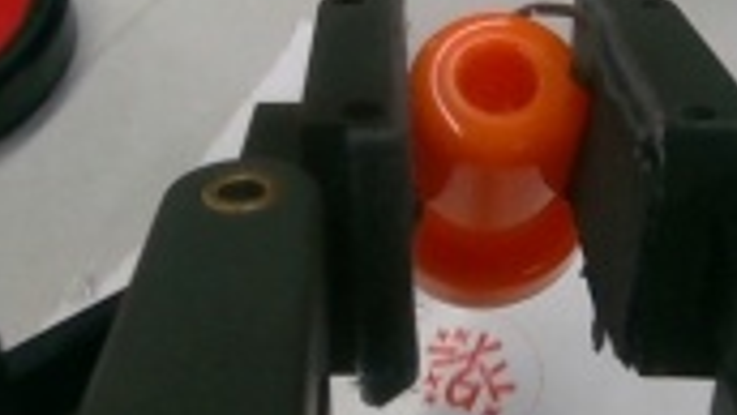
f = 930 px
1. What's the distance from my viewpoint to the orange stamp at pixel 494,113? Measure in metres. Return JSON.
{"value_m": 0.085}
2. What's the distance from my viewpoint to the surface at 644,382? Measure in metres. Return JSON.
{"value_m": 0.155}
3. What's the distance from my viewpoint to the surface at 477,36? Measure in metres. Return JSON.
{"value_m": 0.085}
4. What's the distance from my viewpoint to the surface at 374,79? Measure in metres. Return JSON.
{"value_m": 0.077}
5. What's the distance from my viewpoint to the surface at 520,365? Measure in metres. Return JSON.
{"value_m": 0.155}
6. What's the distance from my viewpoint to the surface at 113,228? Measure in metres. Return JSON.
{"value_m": 0.167}
